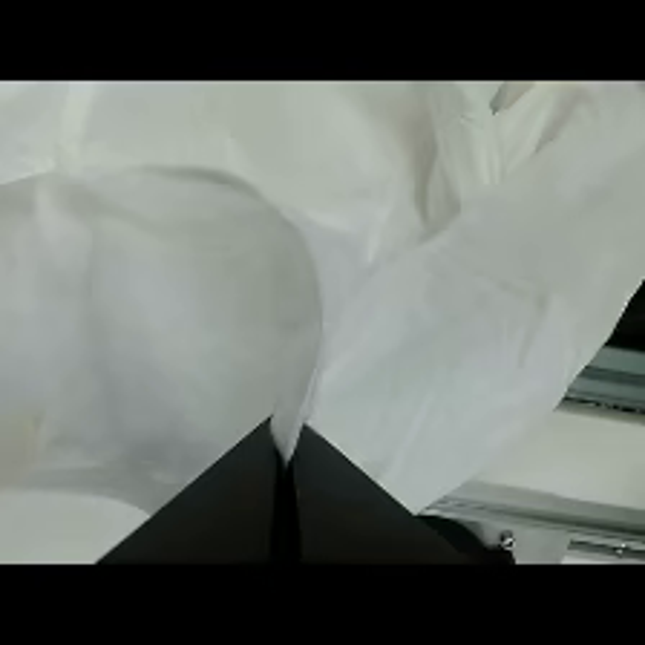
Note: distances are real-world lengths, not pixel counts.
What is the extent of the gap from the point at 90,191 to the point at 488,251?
0.20m

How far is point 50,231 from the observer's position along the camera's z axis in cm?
32.3

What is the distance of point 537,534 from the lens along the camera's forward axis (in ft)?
1.41

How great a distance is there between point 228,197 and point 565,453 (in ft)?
0.88

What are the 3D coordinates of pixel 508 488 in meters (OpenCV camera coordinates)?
(0.148, 0.084, 0.428)

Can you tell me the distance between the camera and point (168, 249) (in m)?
0.33

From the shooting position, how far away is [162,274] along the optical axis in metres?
0.33

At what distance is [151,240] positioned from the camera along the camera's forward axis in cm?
32.6

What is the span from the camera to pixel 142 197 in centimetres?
32.1

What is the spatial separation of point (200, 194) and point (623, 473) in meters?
0.32

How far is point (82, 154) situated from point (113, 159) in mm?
15

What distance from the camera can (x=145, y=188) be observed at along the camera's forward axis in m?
0.32

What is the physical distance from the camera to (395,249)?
1.119 ft

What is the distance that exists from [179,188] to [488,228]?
0.16m

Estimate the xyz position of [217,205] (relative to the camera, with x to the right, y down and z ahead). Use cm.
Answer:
(-3.1, -7.5, 32.4)

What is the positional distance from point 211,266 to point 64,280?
0.07 metres

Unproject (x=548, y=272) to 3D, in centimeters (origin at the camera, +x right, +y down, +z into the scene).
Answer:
(14.4, -4.6, 35.3)

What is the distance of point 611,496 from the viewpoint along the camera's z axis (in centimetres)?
43.3
